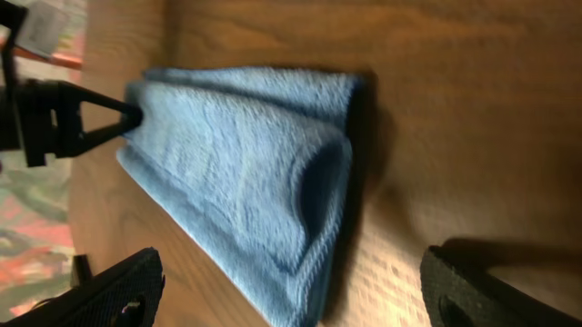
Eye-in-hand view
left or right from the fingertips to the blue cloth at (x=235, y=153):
left
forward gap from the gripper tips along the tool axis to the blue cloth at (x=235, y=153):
7.4 cm
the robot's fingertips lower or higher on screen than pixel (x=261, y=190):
lower
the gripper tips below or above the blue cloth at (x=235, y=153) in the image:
below
